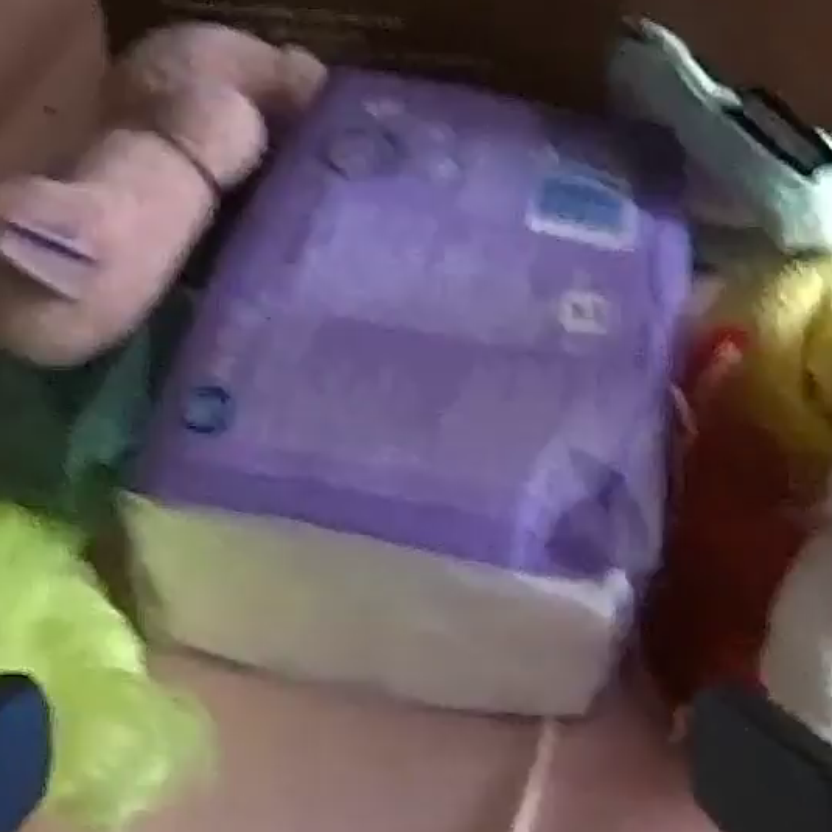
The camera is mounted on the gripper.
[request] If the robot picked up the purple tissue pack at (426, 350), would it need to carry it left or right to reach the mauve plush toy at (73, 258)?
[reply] left
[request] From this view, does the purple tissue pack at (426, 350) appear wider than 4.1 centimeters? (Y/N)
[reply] Y
